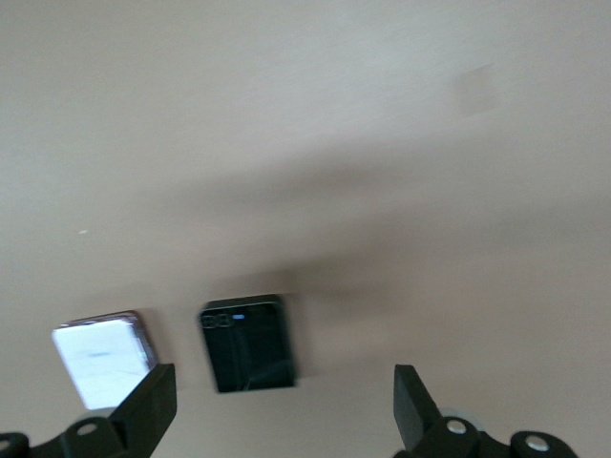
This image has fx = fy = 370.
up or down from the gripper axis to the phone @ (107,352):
down
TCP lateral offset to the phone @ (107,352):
left 6.5 in
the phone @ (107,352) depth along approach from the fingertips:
5.9 in
